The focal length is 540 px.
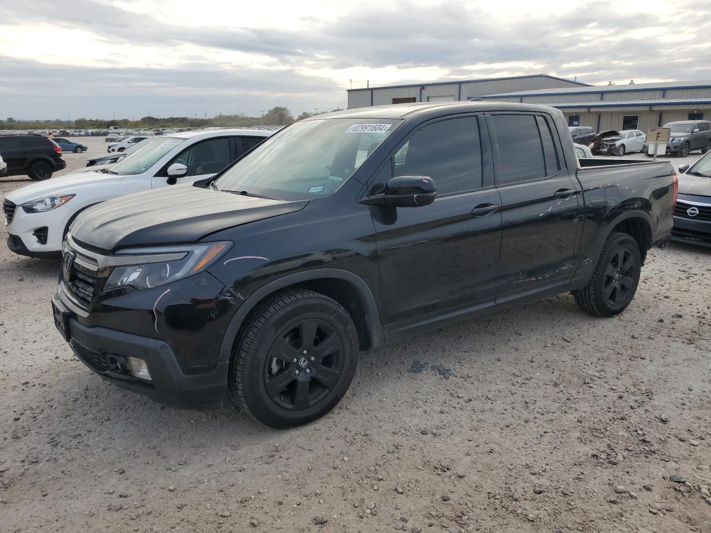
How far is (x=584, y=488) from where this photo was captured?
2717 millimetres

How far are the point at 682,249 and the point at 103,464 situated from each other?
8.31m

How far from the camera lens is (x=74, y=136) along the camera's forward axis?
7000cm

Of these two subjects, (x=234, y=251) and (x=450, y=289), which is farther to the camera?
(x=450, y=289)

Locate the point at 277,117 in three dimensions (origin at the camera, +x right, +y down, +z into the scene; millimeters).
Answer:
(-8951, -17041, 62000)

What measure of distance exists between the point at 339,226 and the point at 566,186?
2.16 meters

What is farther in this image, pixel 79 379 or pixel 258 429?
pixel 79 379

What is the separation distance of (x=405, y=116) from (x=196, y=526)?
272 cm

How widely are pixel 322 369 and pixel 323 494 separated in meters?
0.74

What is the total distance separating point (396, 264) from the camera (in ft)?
11.2

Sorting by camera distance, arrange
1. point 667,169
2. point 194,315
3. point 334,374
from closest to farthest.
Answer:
point 194,315
point 334,374
point 667,169

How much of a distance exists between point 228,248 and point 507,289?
2.21 m

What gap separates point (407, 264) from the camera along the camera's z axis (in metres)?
3.47

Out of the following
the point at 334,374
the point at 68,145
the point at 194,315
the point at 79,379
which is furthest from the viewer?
the point at 68,145

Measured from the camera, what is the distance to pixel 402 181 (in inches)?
124

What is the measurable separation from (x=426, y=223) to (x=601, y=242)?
2.00 m

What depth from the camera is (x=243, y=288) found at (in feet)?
9.34

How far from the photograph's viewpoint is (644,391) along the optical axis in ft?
12.2

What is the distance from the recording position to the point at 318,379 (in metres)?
3.21

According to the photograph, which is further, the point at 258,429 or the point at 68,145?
the point at 68,145

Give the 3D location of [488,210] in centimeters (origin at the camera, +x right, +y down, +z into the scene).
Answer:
(94, -40, 382)

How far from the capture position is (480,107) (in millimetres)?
4031

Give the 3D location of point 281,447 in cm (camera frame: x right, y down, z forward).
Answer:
(-42, 104, 309)
